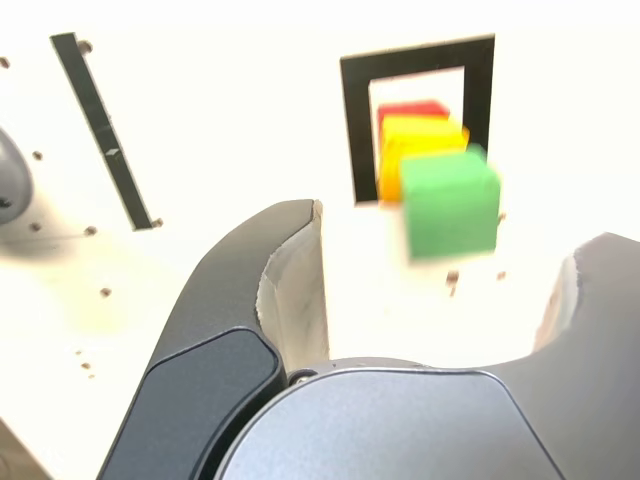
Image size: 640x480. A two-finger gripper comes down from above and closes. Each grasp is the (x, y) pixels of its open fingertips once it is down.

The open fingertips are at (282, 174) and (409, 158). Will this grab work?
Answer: No

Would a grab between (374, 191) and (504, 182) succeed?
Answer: Yes

